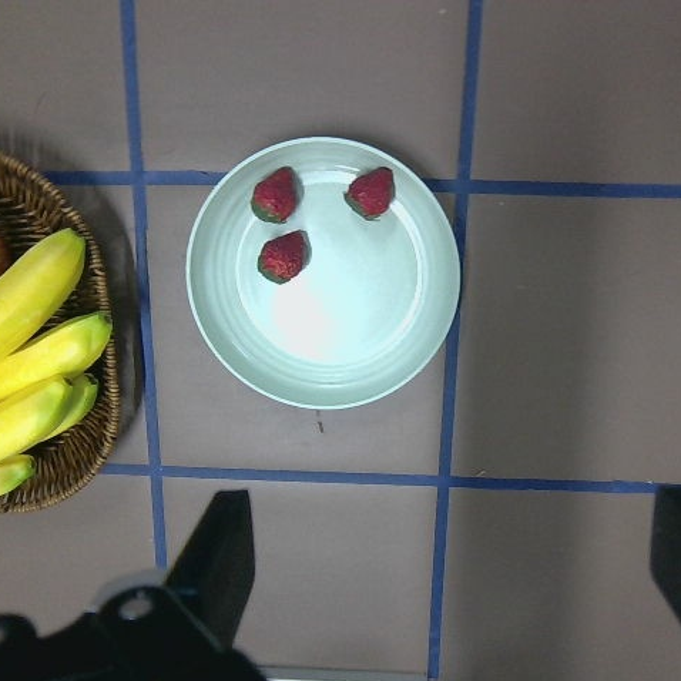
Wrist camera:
In this picture, how far from the camera is the plate located at 351,328?
=> The camera is 50.0 cm from the plate located at 351,328.
Find the true width of the plate located at 351,328.
=> Something like 19.5 cm.
